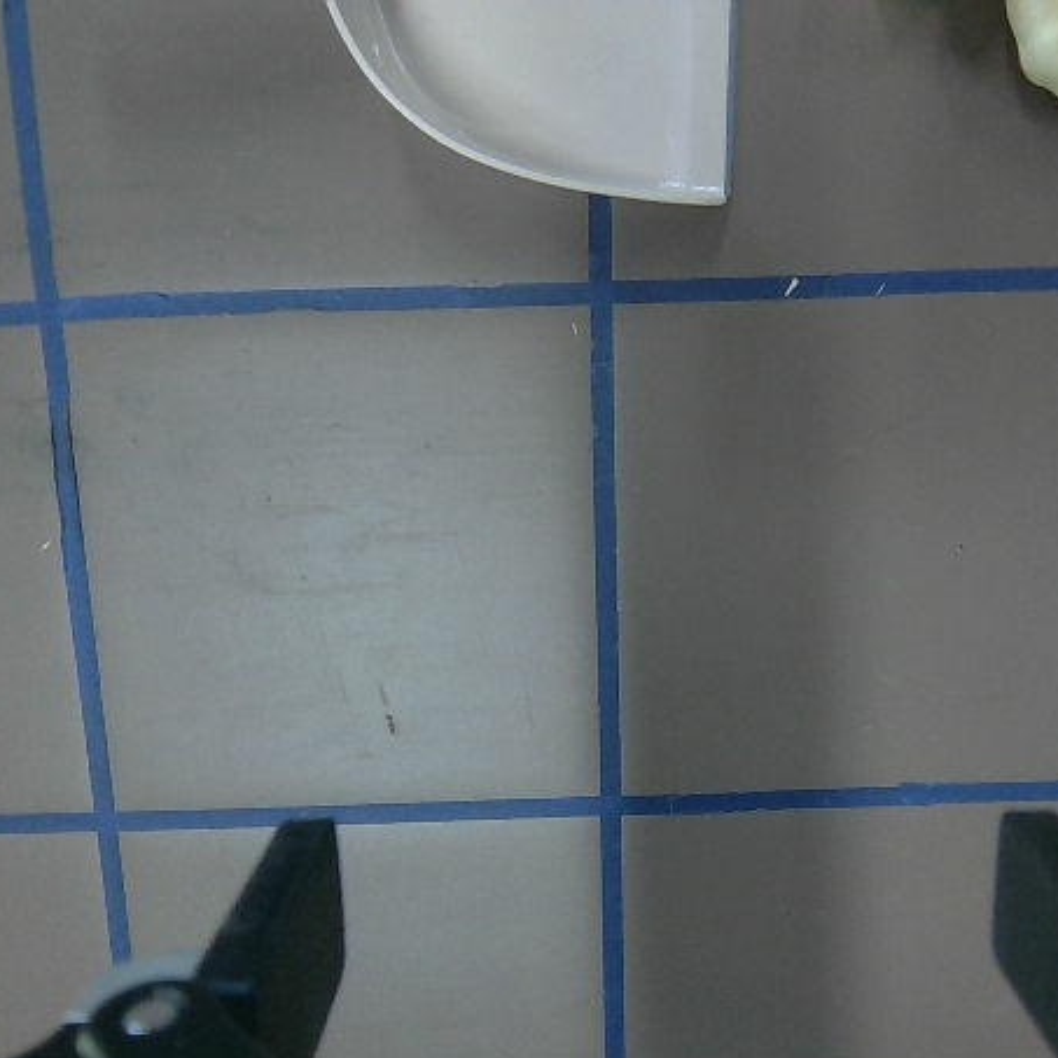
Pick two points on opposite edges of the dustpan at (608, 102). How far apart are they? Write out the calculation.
True span: about 13.9 cm
Edge pixels: (393, 102), (729, 102)
Span in the image = 729 - 393 = 336 px
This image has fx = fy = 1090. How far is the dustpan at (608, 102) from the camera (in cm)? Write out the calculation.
Distance = focal length * true span / span in the image = 1090 * 13.9 / 336 = 45.1 cm
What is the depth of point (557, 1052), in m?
0.54
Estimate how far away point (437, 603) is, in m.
0.50
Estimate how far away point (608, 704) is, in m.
0.51
